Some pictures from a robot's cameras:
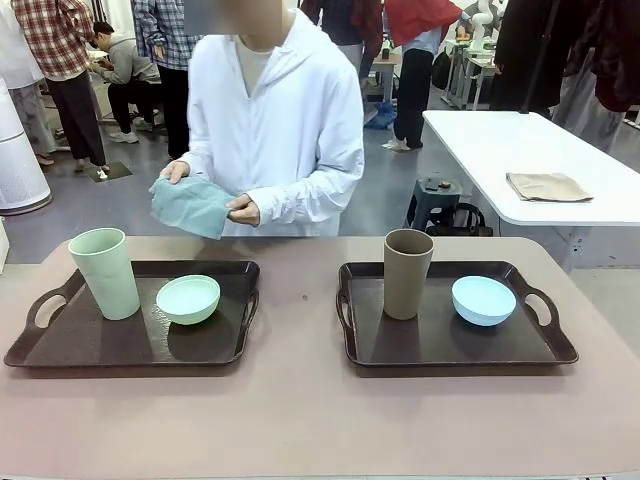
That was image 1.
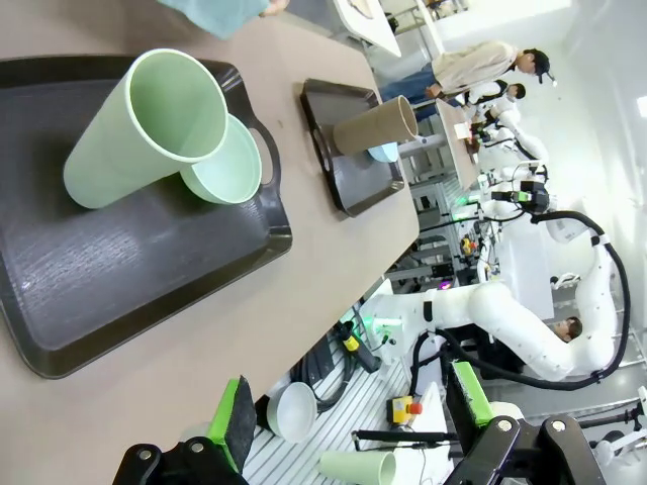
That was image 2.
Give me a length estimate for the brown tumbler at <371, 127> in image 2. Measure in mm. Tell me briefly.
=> Somewhere around 174 mm.
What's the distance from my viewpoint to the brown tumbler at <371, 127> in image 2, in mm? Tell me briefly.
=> Depth: 678 mm.
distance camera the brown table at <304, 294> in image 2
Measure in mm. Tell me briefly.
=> About 578 mm.
